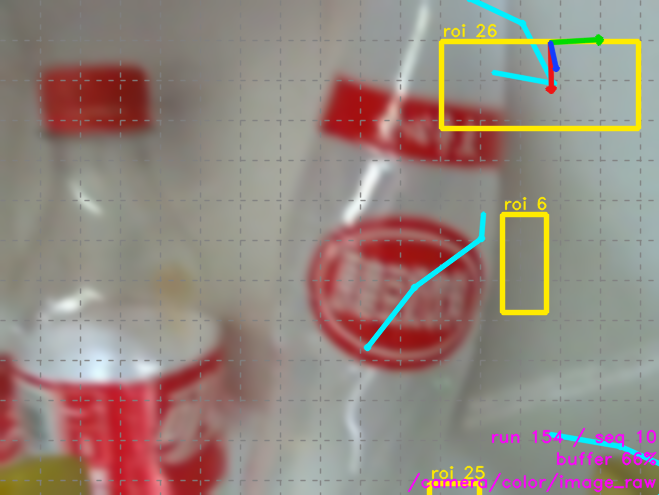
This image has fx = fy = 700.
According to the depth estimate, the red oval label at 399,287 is 16.1 centimeters from the camera.
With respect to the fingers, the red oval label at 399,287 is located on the right.
